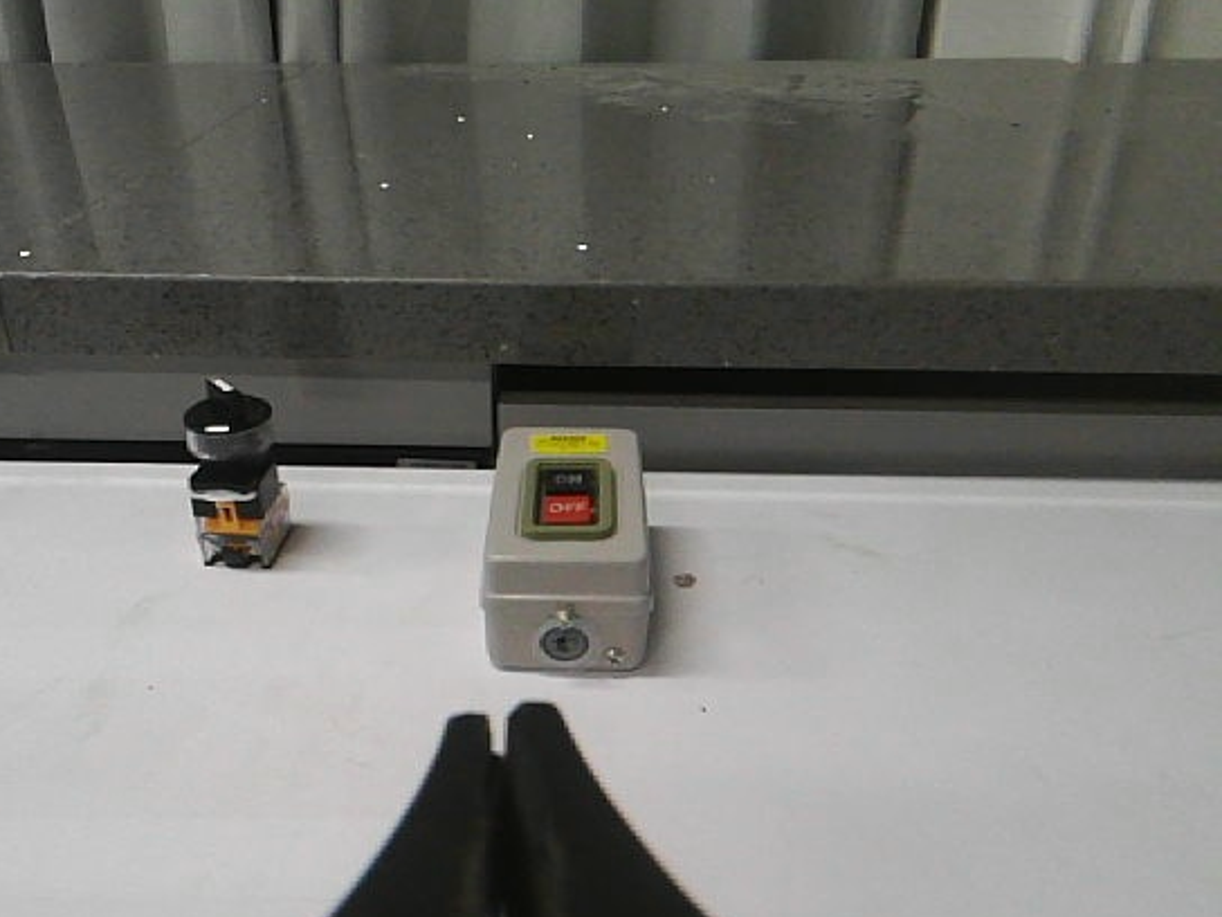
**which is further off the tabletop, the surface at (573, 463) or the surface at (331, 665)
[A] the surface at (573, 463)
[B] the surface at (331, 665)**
A

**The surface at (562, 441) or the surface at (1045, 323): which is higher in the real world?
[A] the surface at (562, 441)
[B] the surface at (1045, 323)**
B

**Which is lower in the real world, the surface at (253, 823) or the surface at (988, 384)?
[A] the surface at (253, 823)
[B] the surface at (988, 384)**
A

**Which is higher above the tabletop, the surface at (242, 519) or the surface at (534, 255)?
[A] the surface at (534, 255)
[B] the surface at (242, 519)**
A

